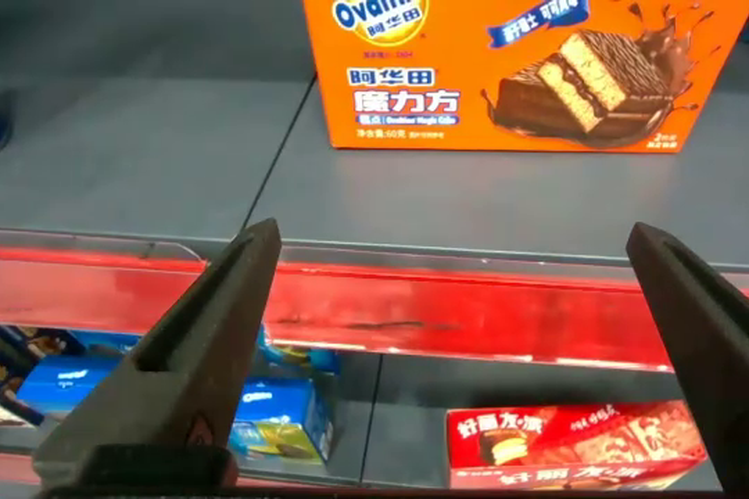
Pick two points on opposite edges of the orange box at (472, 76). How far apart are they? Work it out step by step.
True span ≈ 17.7 cm
Edges: (319, 76), (717, 76)
Apparent span = 717 - 319 = 398 px
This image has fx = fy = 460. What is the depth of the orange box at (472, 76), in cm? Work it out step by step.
Depth = focal length · true span / apparent span = 460 · 17.7 / 398 = 20.5 cm
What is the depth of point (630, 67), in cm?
19.6
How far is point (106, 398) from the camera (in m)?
0.068
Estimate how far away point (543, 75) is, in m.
0.200
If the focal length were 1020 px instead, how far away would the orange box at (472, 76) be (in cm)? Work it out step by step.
Depth = focal length · true span / apparent span = 1020 · 17.7 / 398 = 45.4 cm
